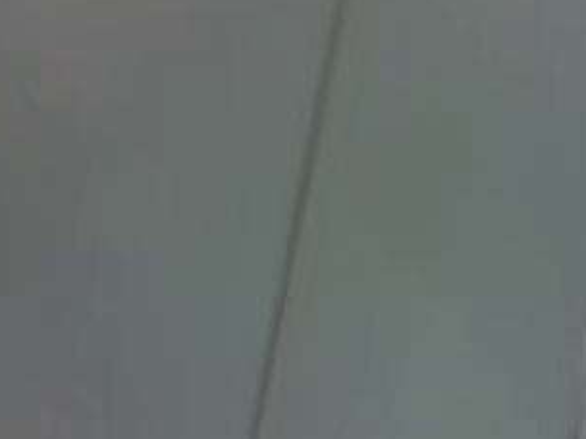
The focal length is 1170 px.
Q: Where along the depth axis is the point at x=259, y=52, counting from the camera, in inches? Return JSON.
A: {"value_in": 25.3}
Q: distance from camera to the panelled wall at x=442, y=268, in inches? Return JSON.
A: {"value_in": 32.3}
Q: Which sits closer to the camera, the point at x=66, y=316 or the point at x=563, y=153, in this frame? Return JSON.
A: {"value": "point at x=66, y=316"}
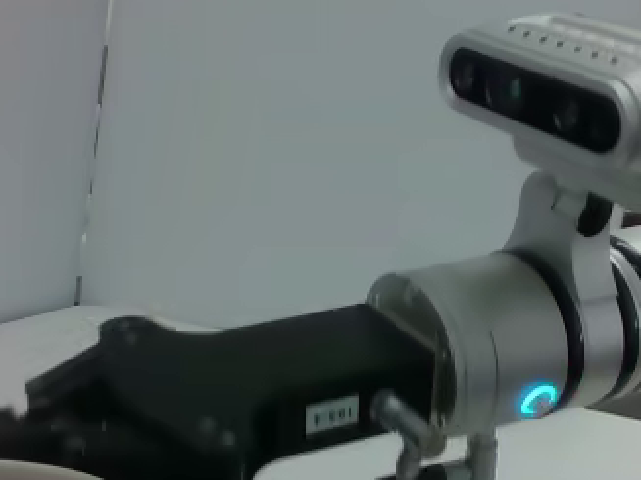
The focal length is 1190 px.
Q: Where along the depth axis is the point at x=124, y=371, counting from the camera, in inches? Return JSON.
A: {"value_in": 13.4}
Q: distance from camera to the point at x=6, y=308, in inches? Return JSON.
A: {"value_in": 33.6}
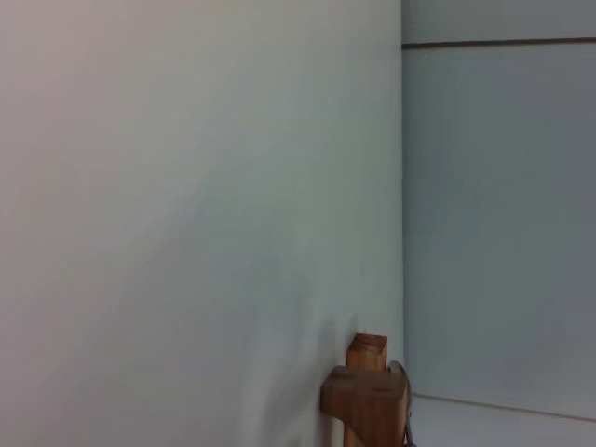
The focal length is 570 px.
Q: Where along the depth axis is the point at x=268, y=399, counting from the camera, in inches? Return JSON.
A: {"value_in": 6.2}
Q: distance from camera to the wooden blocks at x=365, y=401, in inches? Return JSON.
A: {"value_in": 7.8}
